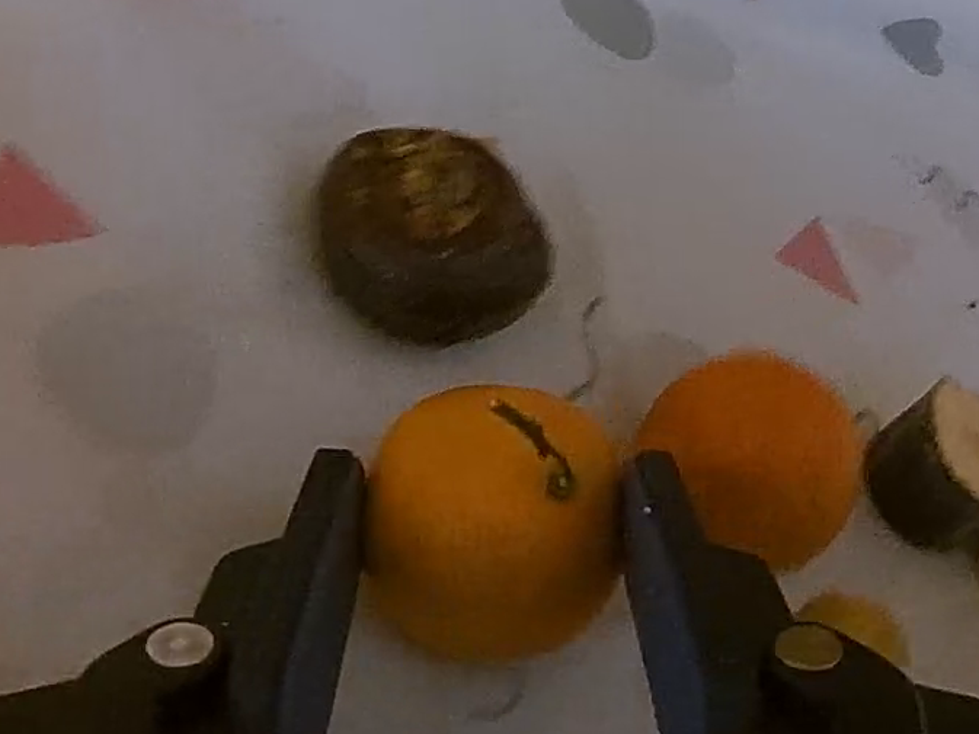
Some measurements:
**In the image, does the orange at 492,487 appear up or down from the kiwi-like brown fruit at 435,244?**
Down.

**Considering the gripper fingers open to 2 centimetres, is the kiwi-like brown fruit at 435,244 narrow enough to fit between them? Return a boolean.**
False

